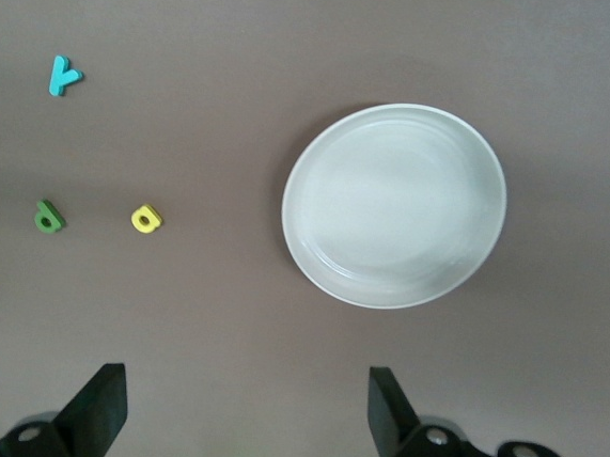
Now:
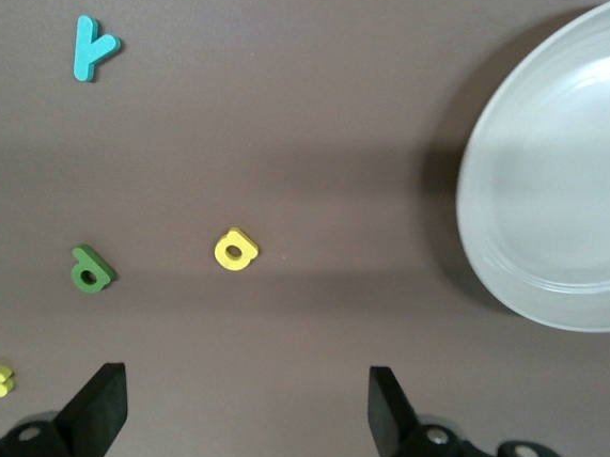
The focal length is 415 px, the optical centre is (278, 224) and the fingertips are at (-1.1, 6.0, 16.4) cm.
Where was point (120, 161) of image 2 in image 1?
[75, 150]
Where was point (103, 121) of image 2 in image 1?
[66, 122]
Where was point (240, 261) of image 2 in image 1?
[148, 227]
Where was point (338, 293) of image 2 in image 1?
[211, 257]
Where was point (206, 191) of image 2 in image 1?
[130, 178]
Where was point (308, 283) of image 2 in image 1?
[192, 247]
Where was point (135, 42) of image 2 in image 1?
[93, 75]
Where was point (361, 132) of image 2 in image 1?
[233, 156]
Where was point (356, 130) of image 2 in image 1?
[230, 154]
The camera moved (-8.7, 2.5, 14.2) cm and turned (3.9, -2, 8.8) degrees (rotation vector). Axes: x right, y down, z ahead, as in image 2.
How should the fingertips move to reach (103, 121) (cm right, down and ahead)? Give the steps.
In image 1: (66, 122)
Lens distortion: small
With the camera's turn undone = (66, 122) rotated by (-3.9, 2, -8.8) degrees = (76, 184)
Disparity in y = 184 - 121 = 63 px
Pixels from centre = 184 - 224 = -40 px
Depth = (focal length · move down - pixels from centre · move ahead) / disparity = (415 · 2.5 - (-40) · 14.2) / 63 = (1037.5 - (-568)) / 63 = 1605.5 / 63 = 25.5 cm
Right of the camera ≈ -10.9 cm
Down from the camera ≈ -6.5 cm
From the fingertips = (right, down, depth) - fingertips = (-10.9, -6.5, 25.5) - (-1.1, 6.0, 16.4) = (-9.8, -12.5, 9.1) cm
Between the fingers? no
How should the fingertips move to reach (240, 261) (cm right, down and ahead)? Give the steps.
In image 1: (148, 227)
Lens distortion: small
With the camera's turn undone = (148, 227) rotated by (-3.9, 2, -8.8) degrees = (167, 274)
Disparity in x = 167 - 240 = -73 px
Pixels from centre = 167 - 278 = -111 px
Depth = (focal length · move right - pixels from centre · move ahead) / disparity = (415 · (-8.7) - (-111) · 14.2) / (-73) = (-3610.5 - (-1576.2)) / (-73) = -2034.3 / (-73) = 27.9 cm
Right of the camera = (x - centre x) · depth / focal length = (240 - 278) · 27.9 / 415 = -2.6 cm
Down from the camera = (y - centre y) · depth / focal length = (261 - 224) · 27.9 / 415 = 2.5 cm
From the fingertips = (right, down, depth) - fingertips = (-2.6, 2.5, 27.9) - (-1.1, 6.0, 16.4) = (-1.5, -3.5, 11.5) cm
Between the fingers? no
